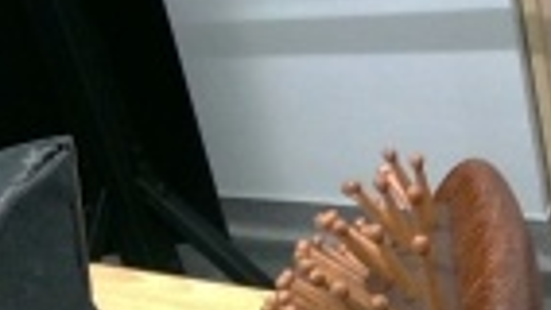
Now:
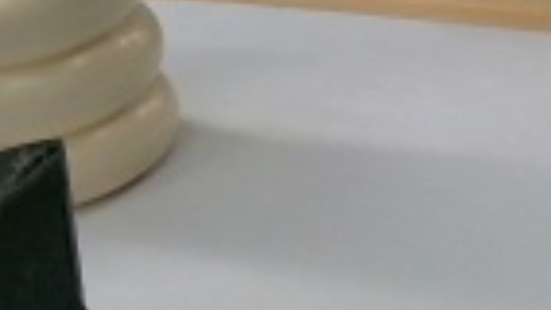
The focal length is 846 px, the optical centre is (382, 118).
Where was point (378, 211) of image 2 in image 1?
out of view
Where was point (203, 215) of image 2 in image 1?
out of view
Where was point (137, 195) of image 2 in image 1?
out of view
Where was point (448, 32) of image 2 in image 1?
out of view
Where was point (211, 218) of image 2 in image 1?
out of view
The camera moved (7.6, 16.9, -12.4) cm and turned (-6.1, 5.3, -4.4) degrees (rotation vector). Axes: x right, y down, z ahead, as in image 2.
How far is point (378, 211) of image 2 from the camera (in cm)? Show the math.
Same point in image 1: out of view, so can't triangulate
Depth by eye ≈ 32.0 cm
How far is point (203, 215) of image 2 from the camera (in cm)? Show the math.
Same point in image 1: out of view, so can't triangulate
Depth by eye ≈ 33.0 cm
